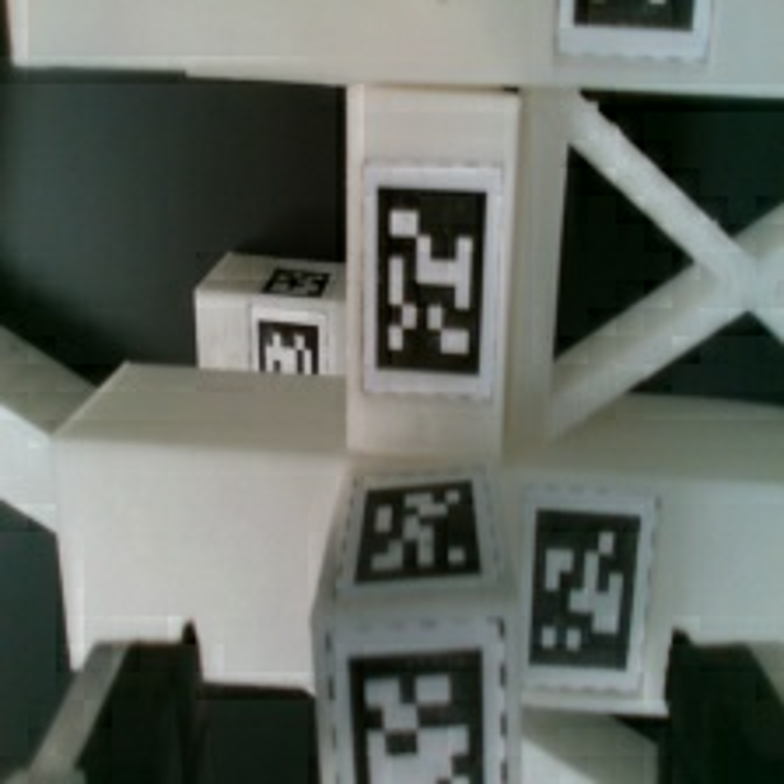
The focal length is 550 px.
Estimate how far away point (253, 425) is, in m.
0.123
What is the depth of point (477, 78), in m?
0.100
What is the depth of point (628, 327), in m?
0.123
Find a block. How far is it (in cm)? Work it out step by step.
Position in the image: (411, 631)
Edge pixels: (316, 626), (509, 626)
Size in pixels = 509 - 316 = 193 px
Real size ≈ 3.0 cm
Depth = focal length × real size / size in pixels = 550 × 3.0 / 193 = 8.5 cm
